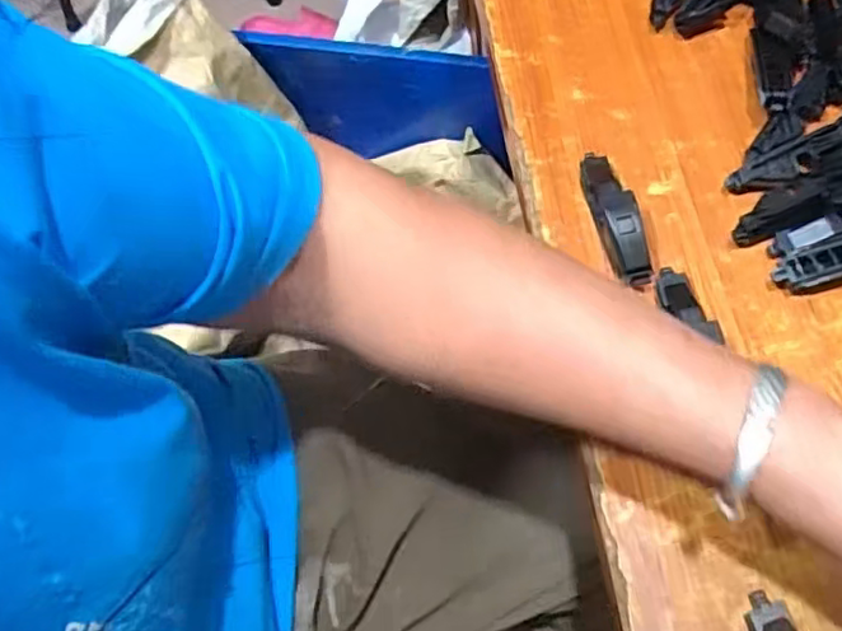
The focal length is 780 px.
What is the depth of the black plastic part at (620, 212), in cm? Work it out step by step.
Edge pixels: (591, 153), (643, 286)
True span ~ 7.5 cm
Apparent span = sqrt((643 - 591)**2 + (286 - 153)**2) = 143 px
Distance = focal length * true span / apparent span = 780 * 7.5 / 143 = 40.9 cm
